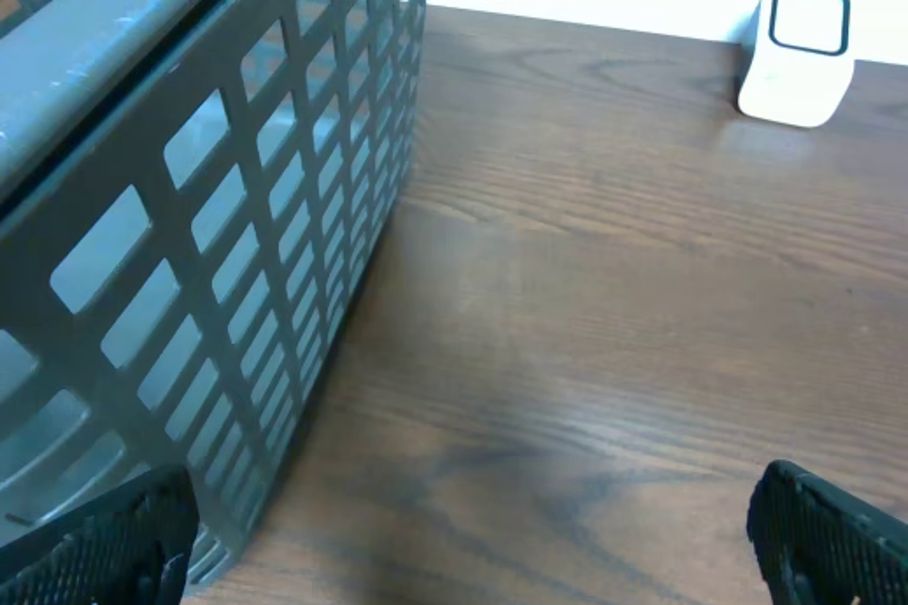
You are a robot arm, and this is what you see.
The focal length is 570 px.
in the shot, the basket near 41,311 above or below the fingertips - Above.
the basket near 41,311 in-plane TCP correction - Left 7.7 cm / up 2.3 cm.
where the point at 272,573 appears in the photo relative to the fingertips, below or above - Below.
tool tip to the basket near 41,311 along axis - 2.2 cm.
